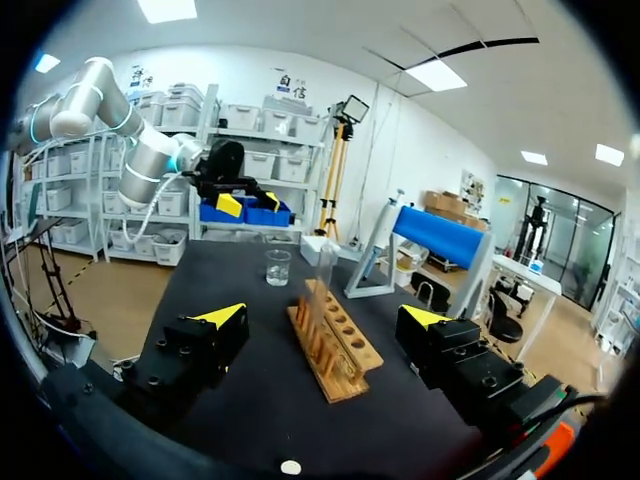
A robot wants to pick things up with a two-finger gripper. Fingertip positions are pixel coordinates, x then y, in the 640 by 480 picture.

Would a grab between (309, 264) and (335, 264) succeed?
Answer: Yes

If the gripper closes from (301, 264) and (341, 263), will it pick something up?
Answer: Yes

